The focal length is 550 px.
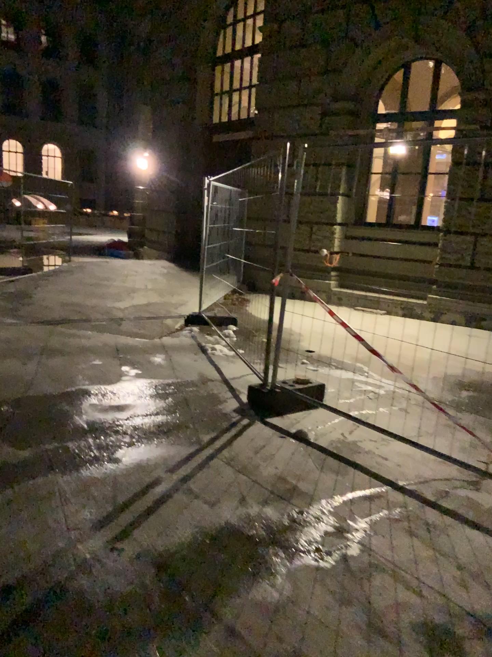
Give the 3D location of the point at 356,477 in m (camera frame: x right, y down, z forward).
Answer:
(0.64, 0.90, 3.14)

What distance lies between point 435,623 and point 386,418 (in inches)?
87.3

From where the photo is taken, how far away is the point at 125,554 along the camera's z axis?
223 cm

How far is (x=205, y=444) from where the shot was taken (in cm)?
343

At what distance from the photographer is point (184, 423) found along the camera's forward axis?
12.3 ft

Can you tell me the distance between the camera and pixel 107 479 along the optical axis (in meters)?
2.83

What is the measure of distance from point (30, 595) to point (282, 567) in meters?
0.96

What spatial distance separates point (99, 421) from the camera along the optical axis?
3.63 m

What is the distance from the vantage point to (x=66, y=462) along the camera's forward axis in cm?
300

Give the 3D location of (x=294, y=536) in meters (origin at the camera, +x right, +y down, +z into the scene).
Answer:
(0.23, 0.97, 2.47)

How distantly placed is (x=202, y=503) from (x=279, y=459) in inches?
29.0

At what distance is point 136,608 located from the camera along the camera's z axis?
1945mm

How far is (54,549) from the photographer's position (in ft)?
7.27

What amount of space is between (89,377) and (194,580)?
2702 mm

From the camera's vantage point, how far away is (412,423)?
13.5ft

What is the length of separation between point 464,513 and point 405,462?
0.61 m

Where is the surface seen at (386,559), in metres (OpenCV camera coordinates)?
(0.61, 1.03, 2.35)
